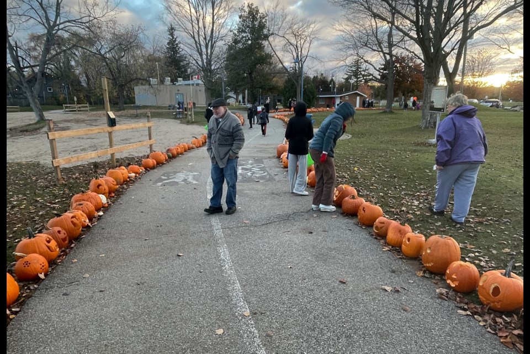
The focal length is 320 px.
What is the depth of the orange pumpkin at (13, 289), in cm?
323.5
